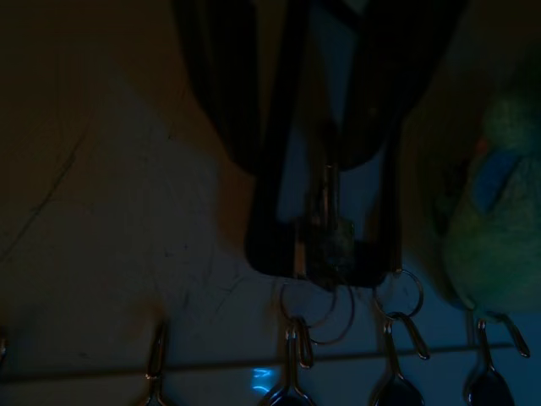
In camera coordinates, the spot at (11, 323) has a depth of 3.6 inches.
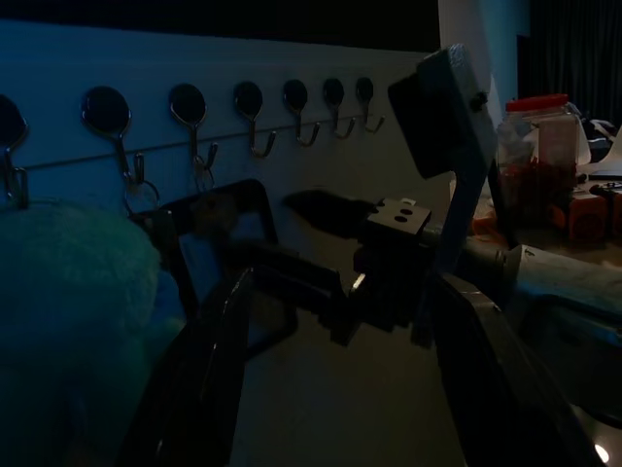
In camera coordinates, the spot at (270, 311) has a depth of 9.5 inches.
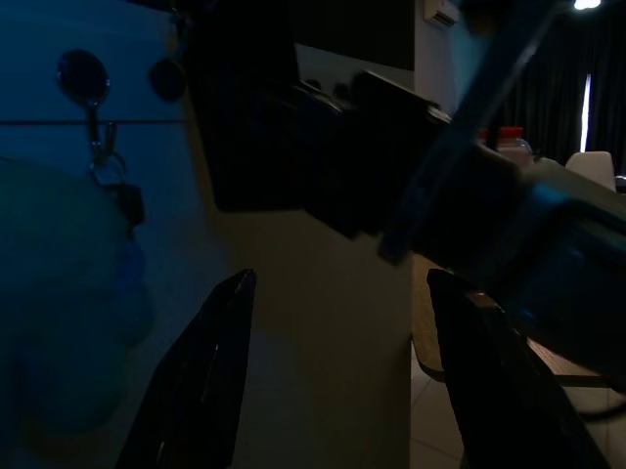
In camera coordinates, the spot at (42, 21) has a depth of 5.6 inches.
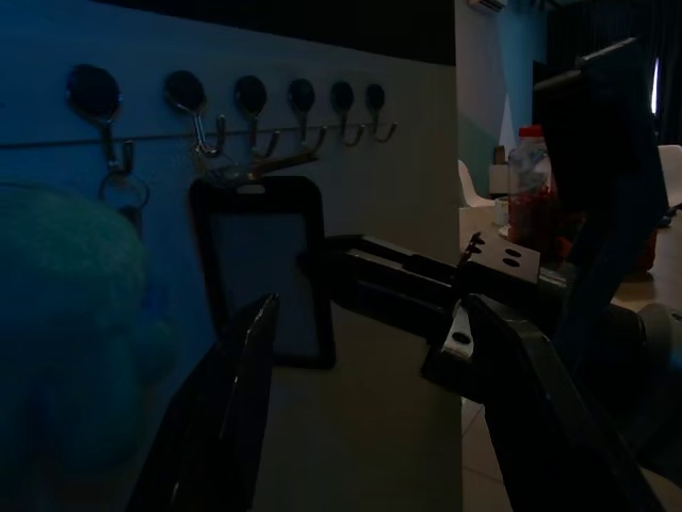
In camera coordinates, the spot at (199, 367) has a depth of 3.2 inches.
